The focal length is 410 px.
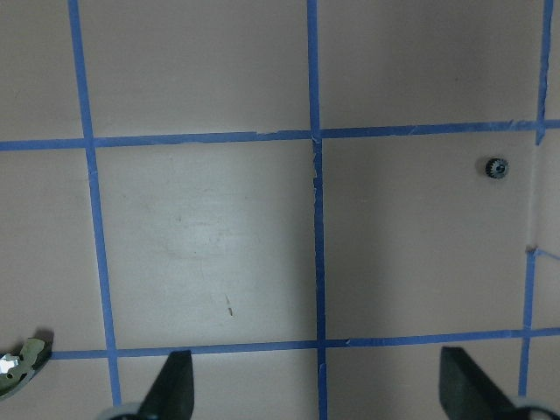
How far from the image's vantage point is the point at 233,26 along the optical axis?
41.2 cm

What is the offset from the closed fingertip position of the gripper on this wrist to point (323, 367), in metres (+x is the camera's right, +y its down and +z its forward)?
(0.036, 0.125, 0.317)

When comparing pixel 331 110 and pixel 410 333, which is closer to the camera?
pixel 331 110

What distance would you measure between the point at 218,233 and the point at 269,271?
0.071 meters

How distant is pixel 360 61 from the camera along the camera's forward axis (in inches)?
16.57

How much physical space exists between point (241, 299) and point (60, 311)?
8.03 inches

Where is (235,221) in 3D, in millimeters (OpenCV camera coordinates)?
(-51, 11, 446)

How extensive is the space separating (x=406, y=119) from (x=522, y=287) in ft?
0.781

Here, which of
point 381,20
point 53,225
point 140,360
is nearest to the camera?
point 381,20

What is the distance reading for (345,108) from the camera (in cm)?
42.8

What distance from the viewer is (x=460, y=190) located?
446mm

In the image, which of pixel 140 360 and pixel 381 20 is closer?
pixel 381 20

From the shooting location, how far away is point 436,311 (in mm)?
469

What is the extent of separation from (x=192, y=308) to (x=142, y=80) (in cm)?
25.3

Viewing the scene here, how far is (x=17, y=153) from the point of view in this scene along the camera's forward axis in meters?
0.428

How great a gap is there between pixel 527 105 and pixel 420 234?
176 millimetres

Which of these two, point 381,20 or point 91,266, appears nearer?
point 381,20

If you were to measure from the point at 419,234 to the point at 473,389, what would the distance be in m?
0.349

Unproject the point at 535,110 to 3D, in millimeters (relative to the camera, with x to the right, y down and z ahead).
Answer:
(271, -108, 433)

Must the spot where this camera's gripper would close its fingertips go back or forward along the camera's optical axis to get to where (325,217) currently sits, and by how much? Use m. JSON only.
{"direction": "forward", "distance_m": 0.287}

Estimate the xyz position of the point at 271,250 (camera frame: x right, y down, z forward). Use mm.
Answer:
(-12, 44, 452)

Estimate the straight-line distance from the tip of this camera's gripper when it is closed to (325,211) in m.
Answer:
0.294

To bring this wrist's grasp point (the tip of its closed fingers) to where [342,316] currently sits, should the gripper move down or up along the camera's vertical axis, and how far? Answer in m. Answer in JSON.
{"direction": "down", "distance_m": 0.063}

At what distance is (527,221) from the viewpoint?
45.4 cm

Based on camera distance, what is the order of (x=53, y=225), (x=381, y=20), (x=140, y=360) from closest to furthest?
(x=381, y=20)
(x=53, y=225)
(x=140, y=360)

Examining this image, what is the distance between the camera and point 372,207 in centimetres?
44.7

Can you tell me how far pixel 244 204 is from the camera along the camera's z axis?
0.443 meters
